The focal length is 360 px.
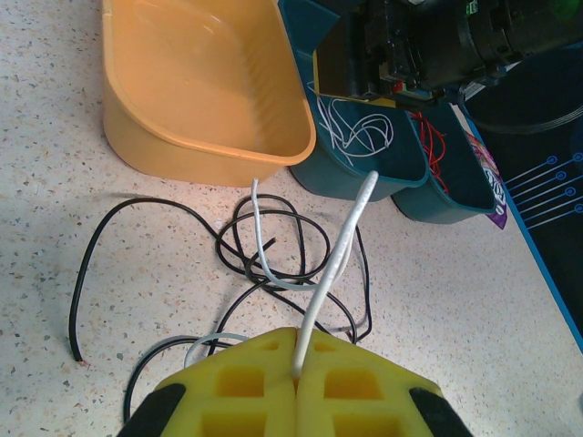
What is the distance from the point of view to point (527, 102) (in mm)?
756

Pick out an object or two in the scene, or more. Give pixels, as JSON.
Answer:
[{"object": "red cable", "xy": [436, 145]}, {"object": "orange bin", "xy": [183, 137]}, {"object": "white cable", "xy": [339, 244]}, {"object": "black cable", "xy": [274, 238]}]

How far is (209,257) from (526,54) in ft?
0.780

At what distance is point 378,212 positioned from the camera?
423 millimetres

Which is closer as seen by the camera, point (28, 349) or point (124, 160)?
point (28, 349)

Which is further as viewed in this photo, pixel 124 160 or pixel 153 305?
pixel 124 160

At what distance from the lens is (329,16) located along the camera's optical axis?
1.428 feet

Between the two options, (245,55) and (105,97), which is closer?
(105,97)

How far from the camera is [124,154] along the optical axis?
0.805 feet

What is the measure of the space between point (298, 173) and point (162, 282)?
6.63 inches

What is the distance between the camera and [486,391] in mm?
391

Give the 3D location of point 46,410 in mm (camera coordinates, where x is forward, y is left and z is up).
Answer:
(175, 122, -96)

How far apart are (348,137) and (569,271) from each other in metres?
0.556

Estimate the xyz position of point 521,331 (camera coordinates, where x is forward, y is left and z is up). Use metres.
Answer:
(0.503, -0.330, -0.163)

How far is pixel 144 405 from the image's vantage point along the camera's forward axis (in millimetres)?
58

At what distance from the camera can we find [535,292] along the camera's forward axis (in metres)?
0.595

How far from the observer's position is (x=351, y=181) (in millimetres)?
327

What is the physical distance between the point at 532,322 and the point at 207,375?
0.621m
